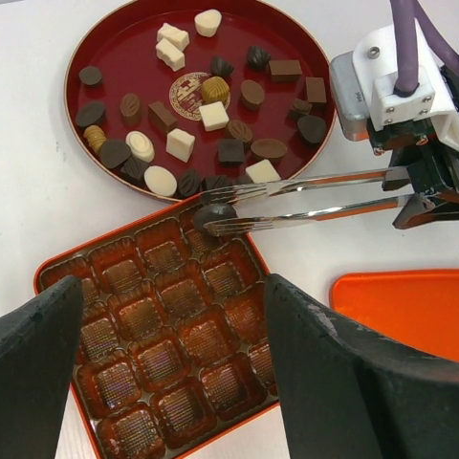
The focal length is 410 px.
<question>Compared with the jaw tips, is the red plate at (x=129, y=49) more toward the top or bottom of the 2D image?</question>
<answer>The red plate at (x=129, y=49) is closer to the top edge than the jaw tips.</answer>
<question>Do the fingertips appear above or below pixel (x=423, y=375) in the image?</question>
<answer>In the image, the fingertips are above pixel (x=423, y=375).</answer>
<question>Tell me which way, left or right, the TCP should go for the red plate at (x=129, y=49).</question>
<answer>The red plate at (x=129, y=49) lies to the gripper's left.</answer>
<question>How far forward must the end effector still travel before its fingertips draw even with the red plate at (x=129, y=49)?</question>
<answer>The fingertips would draw even with the red plate at (x=129, y=49) after a forward move of 408mm.</answer>
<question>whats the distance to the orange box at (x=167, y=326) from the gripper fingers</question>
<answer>The orange box at (x=167, y=326) lies roughly 203mm from the fingertips.</answer>
